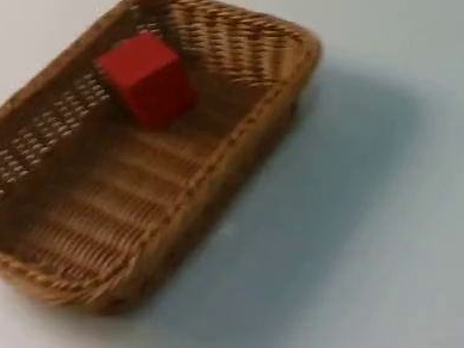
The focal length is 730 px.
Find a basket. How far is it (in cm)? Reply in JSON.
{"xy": [239, 144], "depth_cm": 52.9}
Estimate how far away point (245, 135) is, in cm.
53.4
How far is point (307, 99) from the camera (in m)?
0.635
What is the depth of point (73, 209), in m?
0.567
